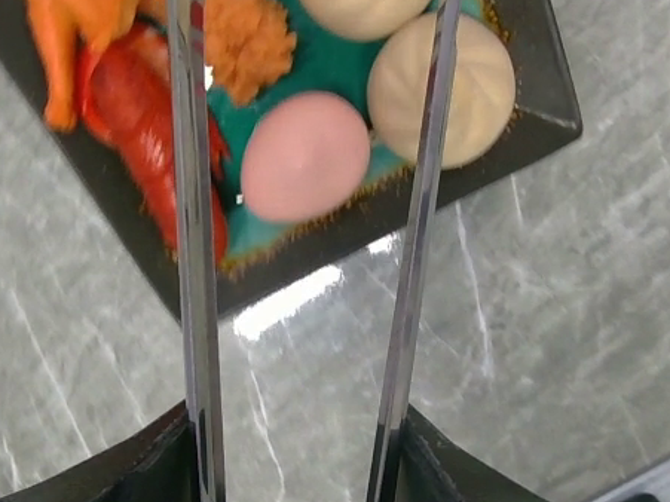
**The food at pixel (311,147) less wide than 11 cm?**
yes

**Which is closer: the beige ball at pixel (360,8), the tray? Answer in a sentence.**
The beige ball is closer to the camera.

